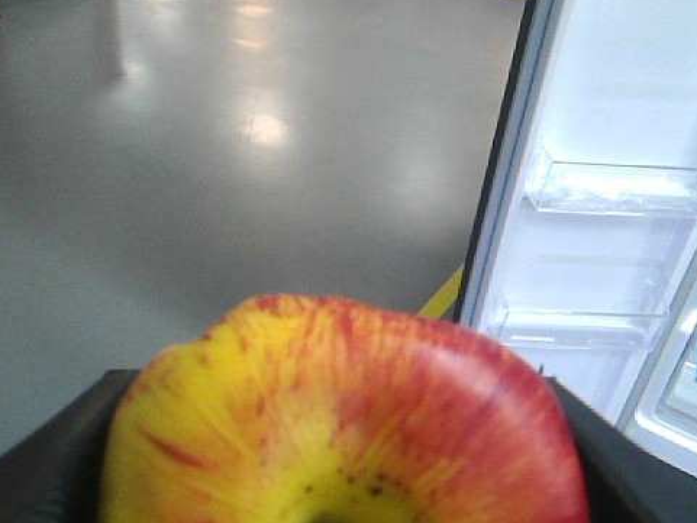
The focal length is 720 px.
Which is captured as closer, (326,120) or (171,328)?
(171,328)

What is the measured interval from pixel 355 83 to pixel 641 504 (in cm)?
303.3

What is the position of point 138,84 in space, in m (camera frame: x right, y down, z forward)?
(-0.838, -0.705, 2.827)

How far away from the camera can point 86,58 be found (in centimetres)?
299.0

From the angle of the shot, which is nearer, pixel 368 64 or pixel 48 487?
pixel 48 487

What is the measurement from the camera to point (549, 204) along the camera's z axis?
103.8 centimetres

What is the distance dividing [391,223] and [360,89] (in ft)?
3.227

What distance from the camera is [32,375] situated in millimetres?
1596

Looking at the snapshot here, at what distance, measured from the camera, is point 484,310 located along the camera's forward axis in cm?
120.2

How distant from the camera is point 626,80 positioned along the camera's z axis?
0.985 m

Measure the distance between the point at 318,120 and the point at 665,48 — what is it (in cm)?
184.4

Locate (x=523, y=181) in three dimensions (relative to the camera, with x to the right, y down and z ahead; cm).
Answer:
(25.6, -11.7, 105.1)

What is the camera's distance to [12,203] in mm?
2118

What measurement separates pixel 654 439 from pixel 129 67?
7.958ft

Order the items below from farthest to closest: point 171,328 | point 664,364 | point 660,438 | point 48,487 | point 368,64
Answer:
point 368,64
point 171,328
point 660,438
point 664,364
point 48,487

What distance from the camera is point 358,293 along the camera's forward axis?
1907 millimetres

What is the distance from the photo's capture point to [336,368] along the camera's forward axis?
89 millimetres

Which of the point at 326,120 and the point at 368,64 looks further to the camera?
the point at 368,64

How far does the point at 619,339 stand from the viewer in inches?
49.57

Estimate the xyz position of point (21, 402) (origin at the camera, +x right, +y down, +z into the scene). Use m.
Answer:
(-0.701, 0.301, 1.535)

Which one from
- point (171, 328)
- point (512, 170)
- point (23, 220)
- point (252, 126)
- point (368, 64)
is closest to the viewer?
point (512, 170)

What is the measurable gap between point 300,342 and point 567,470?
36 mm

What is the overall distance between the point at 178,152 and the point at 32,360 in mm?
1007
